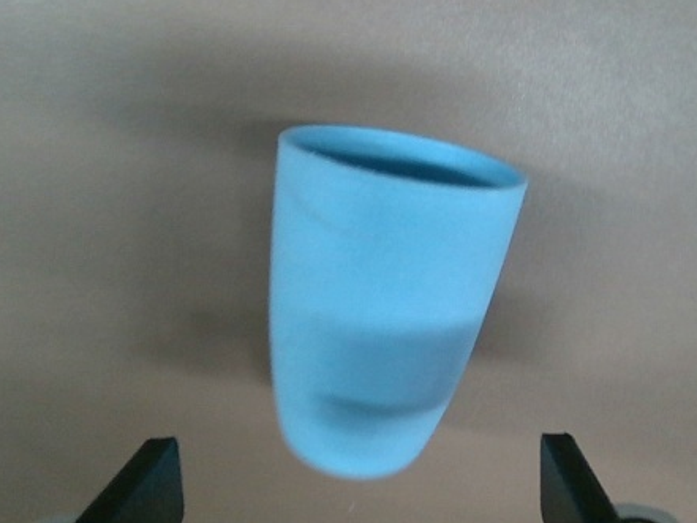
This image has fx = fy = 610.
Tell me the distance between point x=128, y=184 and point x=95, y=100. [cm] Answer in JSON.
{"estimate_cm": 3.3}
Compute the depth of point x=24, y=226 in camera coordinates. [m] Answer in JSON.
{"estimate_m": 0.250}
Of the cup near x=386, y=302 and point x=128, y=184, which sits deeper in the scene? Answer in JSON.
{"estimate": "point x=128, y=184"}
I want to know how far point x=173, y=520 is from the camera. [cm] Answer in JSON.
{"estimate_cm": 15.3}
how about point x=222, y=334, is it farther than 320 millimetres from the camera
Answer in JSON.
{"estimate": false}
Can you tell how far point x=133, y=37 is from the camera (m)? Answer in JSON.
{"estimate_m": 0.223}
